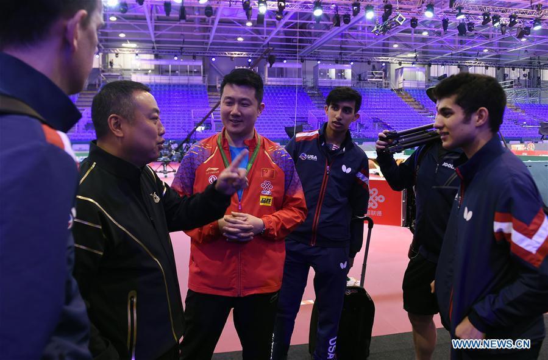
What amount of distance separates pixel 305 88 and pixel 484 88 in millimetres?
21025

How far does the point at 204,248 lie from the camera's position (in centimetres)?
182

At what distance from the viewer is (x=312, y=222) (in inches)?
97.0

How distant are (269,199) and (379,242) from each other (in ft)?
13.3

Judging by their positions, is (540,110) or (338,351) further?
(540,110)

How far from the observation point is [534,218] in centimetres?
129

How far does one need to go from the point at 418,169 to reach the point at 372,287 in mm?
1963

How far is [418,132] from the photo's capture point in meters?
2.29

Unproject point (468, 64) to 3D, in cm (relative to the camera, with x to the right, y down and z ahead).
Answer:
(1063, -633, 2139)

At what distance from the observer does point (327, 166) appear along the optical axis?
255 centimetres

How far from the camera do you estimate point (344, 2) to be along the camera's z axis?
12141 mm

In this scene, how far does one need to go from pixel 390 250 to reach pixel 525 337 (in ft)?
12.9

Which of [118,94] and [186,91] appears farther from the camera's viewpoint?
[186,91]

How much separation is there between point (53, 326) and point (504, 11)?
54.1 feet

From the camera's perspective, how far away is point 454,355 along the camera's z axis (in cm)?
155

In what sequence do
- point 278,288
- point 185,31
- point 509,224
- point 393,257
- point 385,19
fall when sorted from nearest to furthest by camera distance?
point 509,224
point 278,288
point 393,257
point 385,19
point 185,31

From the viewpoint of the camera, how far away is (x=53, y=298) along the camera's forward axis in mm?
557

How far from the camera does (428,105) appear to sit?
74.2 feet

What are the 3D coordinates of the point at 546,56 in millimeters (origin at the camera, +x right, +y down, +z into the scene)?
(15568, -7070, 22359)

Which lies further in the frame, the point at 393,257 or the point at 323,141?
the point at 393,257

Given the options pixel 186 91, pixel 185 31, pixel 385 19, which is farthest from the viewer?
pixel 186 91

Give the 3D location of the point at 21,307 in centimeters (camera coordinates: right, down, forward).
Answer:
(-33, 17, 52)

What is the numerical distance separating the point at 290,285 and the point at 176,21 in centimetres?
1661
